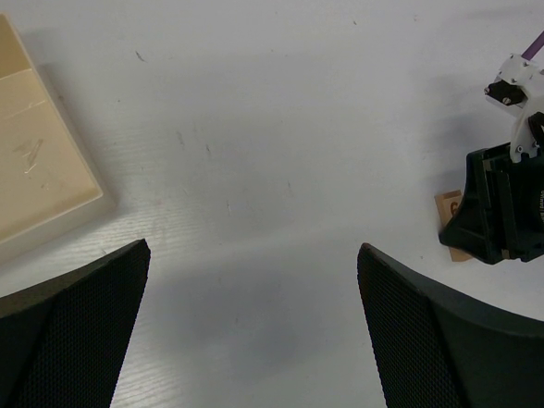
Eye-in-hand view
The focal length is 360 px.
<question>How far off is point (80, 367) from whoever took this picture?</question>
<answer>Around 9.5 centimetres.</answer>
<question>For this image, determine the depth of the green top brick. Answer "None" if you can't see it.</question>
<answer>None</answer>
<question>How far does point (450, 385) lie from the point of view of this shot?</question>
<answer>Around 7.4 centimetres.</answer>
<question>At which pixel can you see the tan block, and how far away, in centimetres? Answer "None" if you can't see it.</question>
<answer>(446, 204), 38.3 centimetres</answer>
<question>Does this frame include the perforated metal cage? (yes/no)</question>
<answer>No.</answer>
